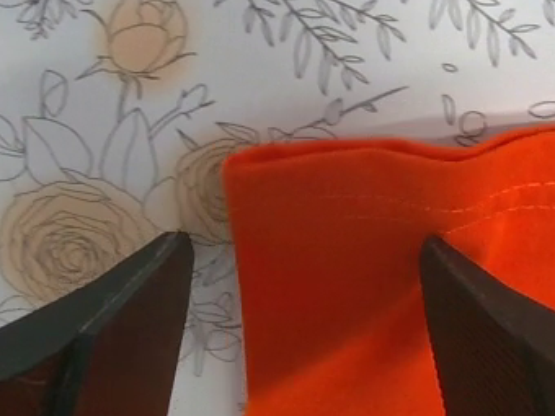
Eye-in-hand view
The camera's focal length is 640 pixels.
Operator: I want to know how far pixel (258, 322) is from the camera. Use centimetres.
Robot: It's 15.9 centimetres away.
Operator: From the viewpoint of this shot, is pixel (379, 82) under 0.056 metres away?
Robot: no
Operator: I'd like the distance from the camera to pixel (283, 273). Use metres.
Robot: Maybe 0.153 metres.
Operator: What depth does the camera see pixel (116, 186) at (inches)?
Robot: 5.9 inches.
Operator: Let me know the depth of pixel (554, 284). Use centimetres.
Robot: Looks like 15.3 centimetres.
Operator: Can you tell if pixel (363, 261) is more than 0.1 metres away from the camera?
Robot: yes
